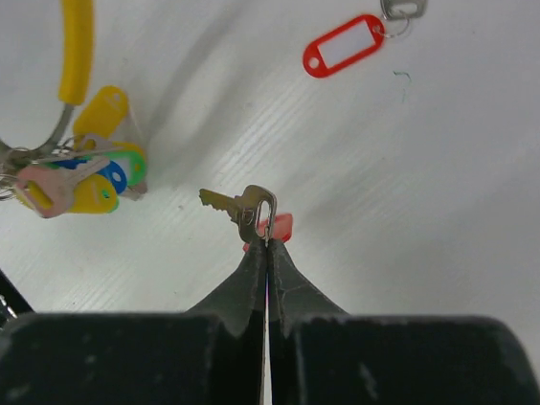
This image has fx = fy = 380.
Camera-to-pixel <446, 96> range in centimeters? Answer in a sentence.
The camera sees pixel <446, 96> at a depth of 20.4 centimetres.
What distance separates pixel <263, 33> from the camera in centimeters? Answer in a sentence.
Relative to the camera, pixel <263, 33> sits at a depth of 22.4 centimetres.
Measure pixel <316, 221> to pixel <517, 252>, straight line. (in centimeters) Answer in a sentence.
Between pixel <316, 221> and pixel <517, 252>, the distance is 11.2 centimetres.
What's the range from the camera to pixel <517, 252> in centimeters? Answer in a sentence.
The distance from the camera to pixel <517, 252> is 20.3 centimetres.
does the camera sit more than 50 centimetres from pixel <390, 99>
no
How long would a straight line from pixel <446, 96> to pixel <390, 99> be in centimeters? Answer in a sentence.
The estimated distance from pixel <390, 99> to pixel <446, 96> is 3.0 centimetres.
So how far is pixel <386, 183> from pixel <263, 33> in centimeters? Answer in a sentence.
As the crow flies, pixel <386, 183> to pixel <263, 33> is 11.6 centimetres.
